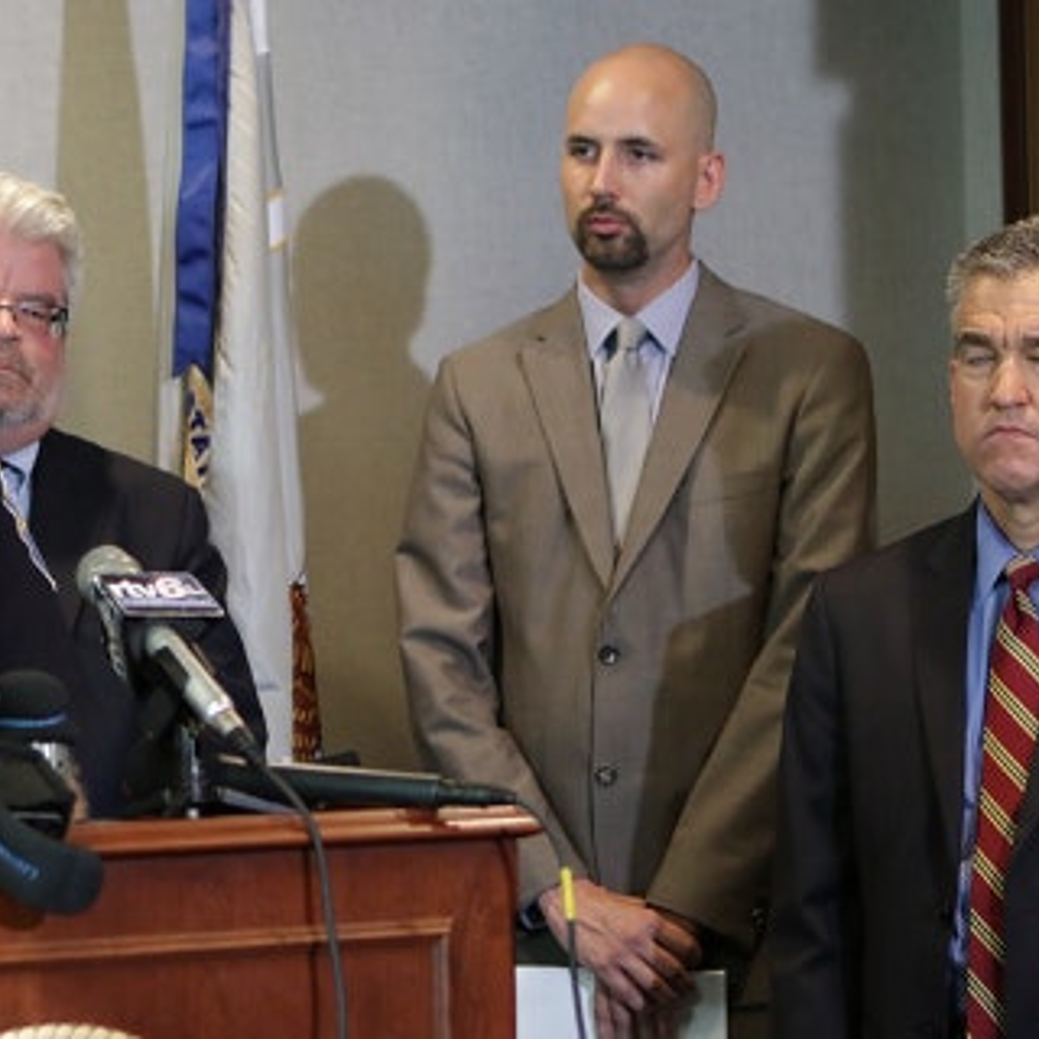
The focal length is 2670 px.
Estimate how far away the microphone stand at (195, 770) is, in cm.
231.6
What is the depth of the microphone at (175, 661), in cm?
227.9
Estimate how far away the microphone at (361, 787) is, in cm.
226.6
